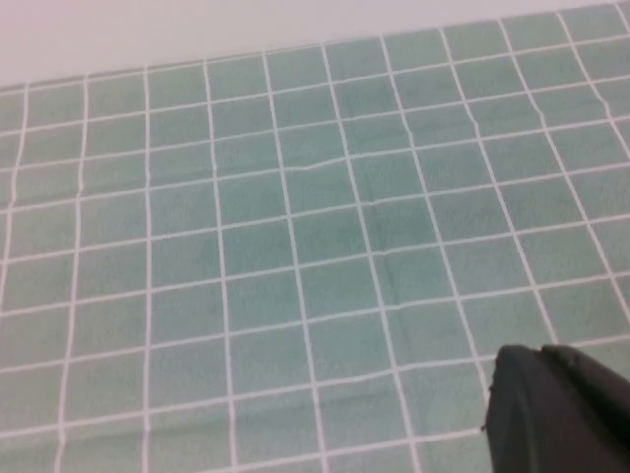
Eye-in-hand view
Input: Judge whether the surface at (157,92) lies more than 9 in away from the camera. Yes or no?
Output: yes
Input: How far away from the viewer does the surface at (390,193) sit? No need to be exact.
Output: 18 in
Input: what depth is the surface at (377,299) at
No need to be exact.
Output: 16 in
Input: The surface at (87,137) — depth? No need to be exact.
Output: 21 in
